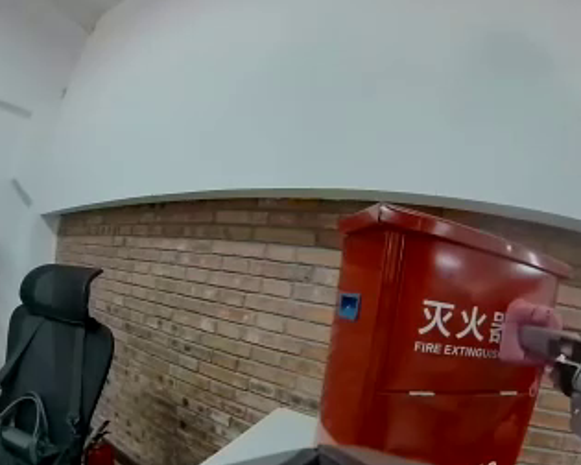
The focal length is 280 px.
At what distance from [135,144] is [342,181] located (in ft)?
3.266

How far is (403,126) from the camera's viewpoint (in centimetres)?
70.3

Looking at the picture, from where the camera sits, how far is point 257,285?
3.094 feet

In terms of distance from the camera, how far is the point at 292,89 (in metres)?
0.882

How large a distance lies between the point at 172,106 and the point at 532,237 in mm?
1363

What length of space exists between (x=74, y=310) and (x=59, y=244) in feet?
5.049

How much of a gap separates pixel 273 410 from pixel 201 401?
33.6 centimetres

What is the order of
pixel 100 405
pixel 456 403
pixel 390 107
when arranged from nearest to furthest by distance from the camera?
pixel 456 403, pixel 390 107, pixel 100 405

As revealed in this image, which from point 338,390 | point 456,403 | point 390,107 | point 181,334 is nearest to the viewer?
point 456,403

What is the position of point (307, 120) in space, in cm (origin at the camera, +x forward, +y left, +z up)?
(83.2, -4.5, 33.1)

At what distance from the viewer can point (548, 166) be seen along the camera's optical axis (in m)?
0.524

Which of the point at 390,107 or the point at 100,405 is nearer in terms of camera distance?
the point at 390,107

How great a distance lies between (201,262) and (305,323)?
0.490m

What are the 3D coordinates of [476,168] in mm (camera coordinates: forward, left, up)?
(601, -437, 173)

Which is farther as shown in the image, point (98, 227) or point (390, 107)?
point (98, 227)

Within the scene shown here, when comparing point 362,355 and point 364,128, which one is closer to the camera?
point 362,355

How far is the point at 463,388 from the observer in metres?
0.289

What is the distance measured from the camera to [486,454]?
27.5 cm

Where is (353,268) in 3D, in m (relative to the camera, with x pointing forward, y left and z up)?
(0.406, -0.093, -0.052)

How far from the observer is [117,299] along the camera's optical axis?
1.299 metres

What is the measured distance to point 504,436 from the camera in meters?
0.283

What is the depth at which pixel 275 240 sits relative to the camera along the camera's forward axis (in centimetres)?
94.9

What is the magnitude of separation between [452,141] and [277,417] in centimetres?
91.1
